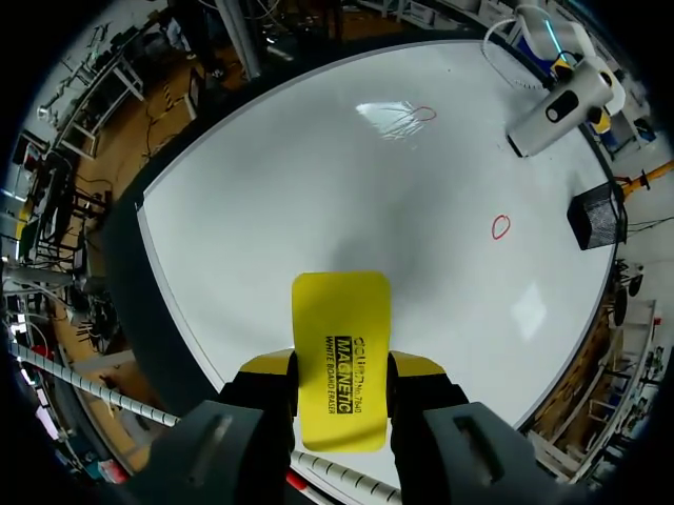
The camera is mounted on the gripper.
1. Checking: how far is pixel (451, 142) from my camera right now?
Roughly 214 mm from the viewpoint.
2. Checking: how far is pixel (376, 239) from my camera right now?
Roughly 200 mm from the viewpoint.
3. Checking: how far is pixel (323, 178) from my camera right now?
Roughly 208 mm from the viewpoint.
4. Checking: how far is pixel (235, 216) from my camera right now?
Roughly 204 mm from the viewpoint.
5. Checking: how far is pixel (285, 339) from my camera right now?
Roughly 189 mm from the viewpoint.
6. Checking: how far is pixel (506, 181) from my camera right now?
Roughly 208 mm from the viewpoint.
